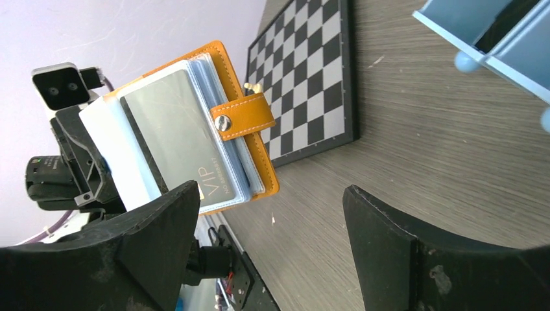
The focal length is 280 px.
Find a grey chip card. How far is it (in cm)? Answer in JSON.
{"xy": [161, 106], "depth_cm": 17.7}
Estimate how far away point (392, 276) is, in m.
0.09
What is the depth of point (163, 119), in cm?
17.9
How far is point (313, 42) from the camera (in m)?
0.42
